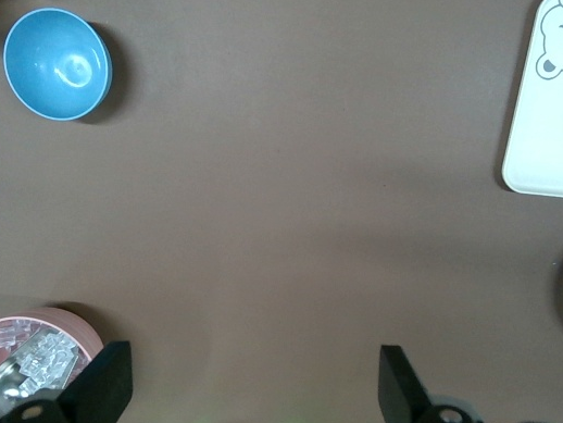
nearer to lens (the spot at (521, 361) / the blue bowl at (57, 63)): blue bowl at (57, 63)
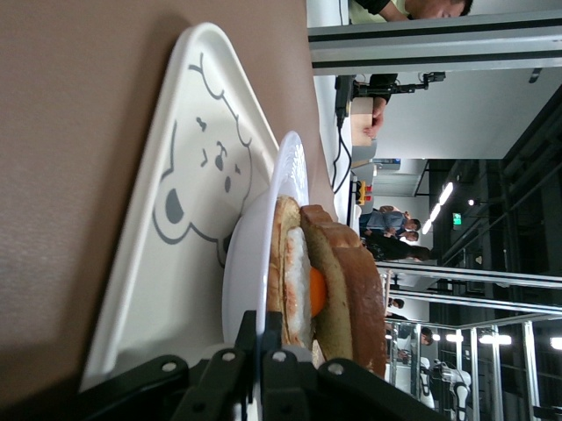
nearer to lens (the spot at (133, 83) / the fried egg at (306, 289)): spot at (133, 83)
